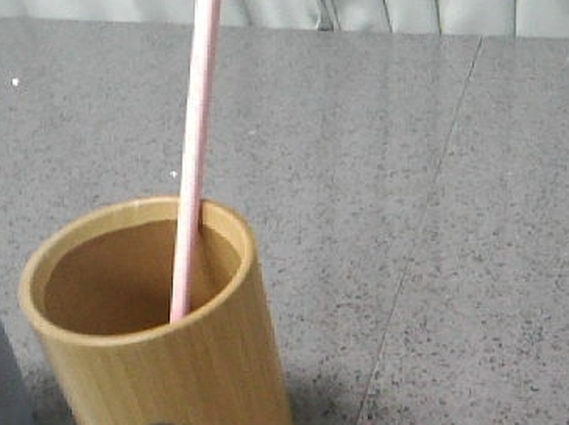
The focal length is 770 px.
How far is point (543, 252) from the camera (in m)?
0.47
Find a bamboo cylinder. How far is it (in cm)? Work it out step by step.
Location: (203, 374)
Opposite edges: (78, 421), (272, 328)
Size in pixels = √((272 − 78)² + (421 − 328)²) = 215 px
Actual size ≈ 7.7 cm
Distance = focal length × actual size / size in pixels = 770 × 7.7 / 215 = 27.6 cm
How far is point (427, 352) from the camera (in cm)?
41.2
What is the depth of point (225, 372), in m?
0.27
